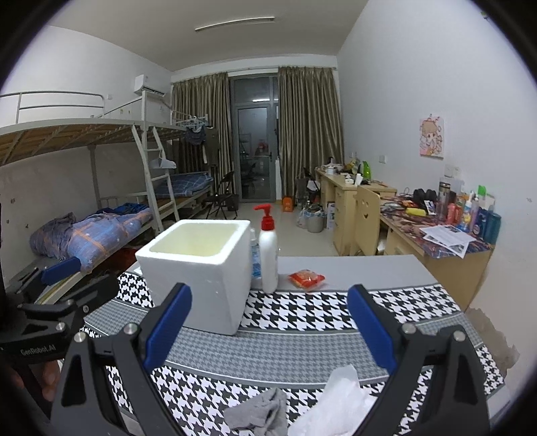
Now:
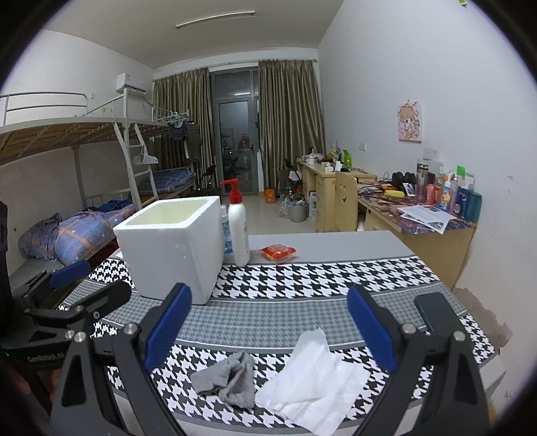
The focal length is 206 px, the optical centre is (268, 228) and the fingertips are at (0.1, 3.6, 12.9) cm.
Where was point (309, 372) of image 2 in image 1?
[341, 408]
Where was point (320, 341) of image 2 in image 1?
[352, 378]
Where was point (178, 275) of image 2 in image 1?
[207, 307]
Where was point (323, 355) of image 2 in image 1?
[353, 391]
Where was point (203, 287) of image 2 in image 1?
[233, 318]
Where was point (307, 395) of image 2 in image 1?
[338, 430]
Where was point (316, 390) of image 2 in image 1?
[346, 424]
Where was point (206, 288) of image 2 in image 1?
[235, 318]
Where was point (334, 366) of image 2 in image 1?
[363, 401]
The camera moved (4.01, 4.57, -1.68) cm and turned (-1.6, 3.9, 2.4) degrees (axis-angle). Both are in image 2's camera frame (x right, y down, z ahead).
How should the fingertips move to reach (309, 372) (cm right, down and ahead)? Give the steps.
Same point in image 1: (341, 408)
Lens distortion: too large to triangulate
Depth by eye ≈ 20.5 cm
Right of the camera ≈ 5.0 cm
Down from the camera ≈ 17.8 cm
From the fingertips = (right, down, depth) - fingertips = (5.0, 17.8, 20.5) - (0.1, 3.6, 12.9) = (4.9, 14.2, 7.6) cm
Would closing now pinch that exact spot? no
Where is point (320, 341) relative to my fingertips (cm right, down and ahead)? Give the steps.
Same point in image 1: (352, 378)
Lens distortion: too large to triangulate
Depth by eye ≈ 24.7 cm
Right of the camera ≈ 7.1 cm
Down from the camera ≈ 15.6 cm
From the fingertips = (right, down, depth) - fingertips = (7.1, 15.6, 24.7) - (0.1, 3.6, 12.9) = (7.0, 12.0, 11.8) cm
Would closing now pinch that exact spot? no
